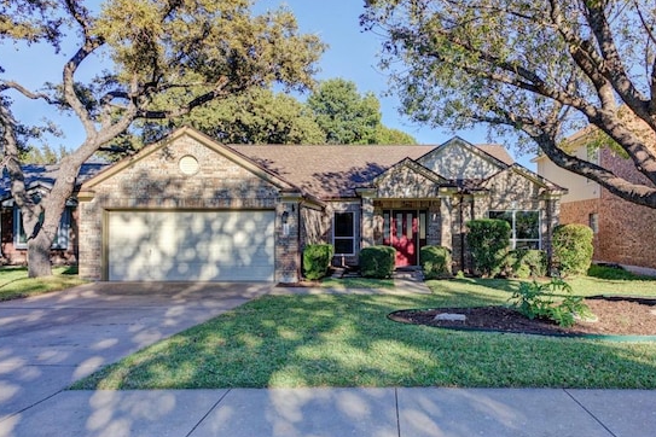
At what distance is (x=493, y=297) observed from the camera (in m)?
10.6

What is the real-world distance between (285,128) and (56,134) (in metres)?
15.9

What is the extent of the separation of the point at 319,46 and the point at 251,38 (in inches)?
91.2

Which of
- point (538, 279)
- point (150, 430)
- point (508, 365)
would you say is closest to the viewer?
point (150, 430)

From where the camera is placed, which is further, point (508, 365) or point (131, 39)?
point (131, 39)

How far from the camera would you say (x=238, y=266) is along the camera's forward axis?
47.1 feet

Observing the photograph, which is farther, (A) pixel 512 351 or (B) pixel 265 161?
(B) pixel 265 161

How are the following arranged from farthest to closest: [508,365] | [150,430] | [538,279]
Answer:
[538,279], [508,365], [150,430]

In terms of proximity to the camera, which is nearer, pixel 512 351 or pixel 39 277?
pixel 512 351

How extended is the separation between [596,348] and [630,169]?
43.7ft

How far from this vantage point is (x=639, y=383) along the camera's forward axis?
4.41 m

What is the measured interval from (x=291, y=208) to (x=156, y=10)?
659 centimetres

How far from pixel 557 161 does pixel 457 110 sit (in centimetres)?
258

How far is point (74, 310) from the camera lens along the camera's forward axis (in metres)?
9.77

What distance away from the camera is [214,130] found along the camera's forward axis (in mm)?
30928

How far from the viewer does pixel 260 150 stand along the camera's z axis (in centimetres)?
2278

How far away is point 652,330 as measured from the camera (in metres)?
6.59

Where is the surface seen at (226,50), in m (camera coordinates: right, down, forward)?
(-3.10, -5.18, 14.12)

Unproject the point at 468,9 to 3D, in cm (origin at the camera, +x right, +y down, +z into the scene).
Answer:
(251, -374, 798)

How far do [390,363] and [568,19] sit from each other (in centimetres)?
718

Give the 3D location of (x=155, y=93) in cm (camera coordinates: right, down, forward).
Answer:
(-574, -416, 1542)

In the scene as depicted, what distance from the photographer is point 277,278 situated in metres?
14.0

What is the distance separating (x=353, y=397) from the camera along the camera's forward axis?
4.30m
